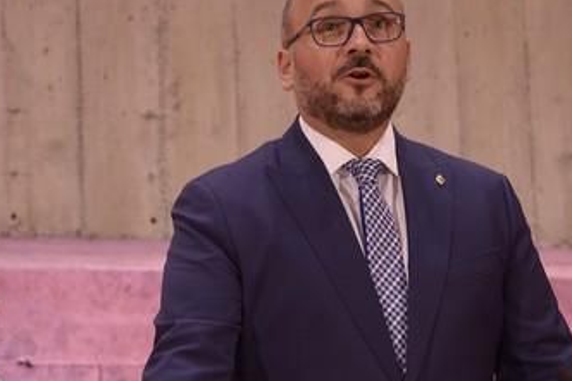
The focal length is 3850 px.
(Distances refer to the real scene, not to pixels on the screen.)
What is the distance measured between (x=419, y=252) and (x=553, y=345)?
243 millimetres

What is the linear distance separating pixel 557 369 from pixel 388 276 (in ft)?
0.89

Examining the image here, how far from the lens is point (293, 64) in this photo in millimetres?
5717

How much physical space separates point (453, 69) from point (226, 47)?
2.16 feet

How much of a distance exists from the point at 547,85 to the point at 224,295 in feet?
16.6

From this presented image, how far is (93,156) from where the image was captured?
954cm

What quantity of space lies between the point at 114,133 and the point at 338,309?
4372 mm

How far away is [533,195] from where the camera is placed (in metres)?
10.1

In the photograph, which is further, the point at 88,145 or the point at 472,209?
the point at 88,145

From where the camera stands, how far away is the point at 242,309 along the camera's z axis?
5289 millimetres

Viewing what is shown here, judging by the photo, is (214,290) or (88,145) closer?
(214,290)

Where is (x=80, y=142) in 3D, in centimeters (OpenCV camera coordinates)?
(-51, -12, 955)

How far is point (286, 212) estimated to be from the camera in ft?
17.8

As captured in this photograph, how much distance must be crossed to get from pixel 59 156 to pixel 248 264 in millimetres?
4221

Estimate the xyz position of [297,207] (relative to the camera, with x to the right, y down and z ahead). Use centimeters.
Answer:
(2, 2, 543)

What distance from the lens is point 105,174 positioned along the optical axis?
954cm

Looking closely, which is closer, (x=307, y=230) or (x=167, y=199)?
(x=307, y=230)

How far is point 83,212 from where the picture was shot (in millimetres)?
9480

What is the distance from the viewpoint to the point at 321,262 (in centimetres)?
532

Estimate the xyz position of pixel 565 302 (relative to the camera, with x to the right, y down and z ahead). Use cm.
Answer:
(86, 34, 1185)

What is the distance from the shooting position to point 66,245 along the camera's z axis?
955 cm
